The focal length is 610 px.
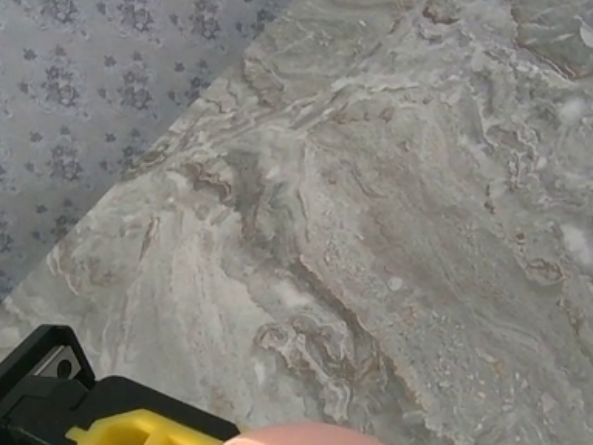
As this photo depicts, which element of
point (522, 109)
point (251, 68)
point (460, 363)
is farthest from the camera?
point (251, 68)

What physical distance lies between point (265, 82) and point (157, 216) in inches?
7.03

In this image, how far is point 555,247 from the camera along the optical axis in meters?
0.393

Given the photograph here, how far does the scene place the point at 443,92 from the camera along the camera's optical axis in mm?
515

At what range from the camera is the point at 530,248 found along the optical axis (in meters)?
0.400

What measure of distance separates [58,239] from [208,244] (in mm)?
274

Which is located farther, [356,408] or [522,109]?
[522,109]

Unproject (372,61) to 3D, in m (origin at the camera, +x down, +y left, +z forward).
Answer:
(-0.146, -0.068, 0.580)

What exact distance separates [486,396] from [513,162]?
0.173 metres

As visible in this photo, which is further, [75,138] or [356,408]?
[75,138]

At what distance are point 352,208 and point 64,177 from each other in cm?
37.3

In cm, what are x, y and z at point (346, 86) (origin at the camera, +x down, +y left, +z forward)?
(-12.4, -4.4, 57.7)

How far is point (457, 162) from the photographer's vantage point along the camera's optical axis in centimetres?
46.7

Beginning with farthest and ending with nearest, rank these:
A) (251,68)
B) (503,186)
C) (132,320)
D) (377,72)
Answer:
(251,68)
(377,72)
(132,320)
(503,186)

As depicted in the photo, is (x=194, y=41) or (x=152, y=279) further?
(x=194, y=41)

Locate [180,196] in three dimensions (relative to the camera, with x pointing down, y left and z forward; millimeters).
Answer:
(-26, 116, 596)

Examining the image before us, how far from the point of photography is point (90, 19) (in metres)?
0.637

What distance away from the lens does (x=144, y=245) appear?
57.8cm

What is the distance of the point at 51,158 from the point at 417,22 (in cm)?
40.9

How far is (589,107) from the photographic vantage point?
444 mm

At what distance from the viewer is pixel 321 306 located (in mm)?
444

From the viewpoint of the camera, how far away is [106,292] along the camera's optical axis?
56.3 cm

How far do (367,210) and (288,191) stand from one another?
0.083 m
